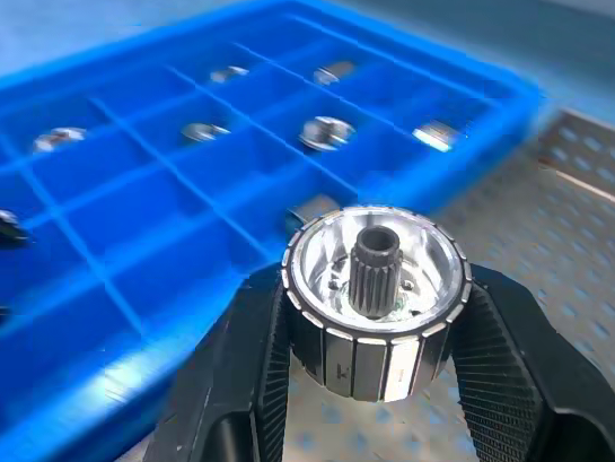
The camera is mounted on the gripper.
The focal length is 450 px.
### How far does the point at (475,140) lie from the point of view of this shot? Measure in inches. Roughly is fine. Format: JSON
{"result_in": 9}

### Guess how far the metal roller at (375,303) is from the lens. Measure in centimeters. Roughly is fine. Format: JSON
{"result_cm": 8}

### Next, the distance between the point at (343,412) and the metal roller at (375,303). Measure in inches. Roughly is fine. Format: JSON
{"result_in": 5}

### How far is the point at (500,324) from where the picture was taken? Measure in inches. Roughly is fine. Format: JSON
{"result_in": 3}

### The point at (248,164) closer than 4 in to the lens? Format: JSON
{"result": false}

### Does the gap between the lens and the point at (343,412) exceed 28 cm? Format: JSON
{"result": false}

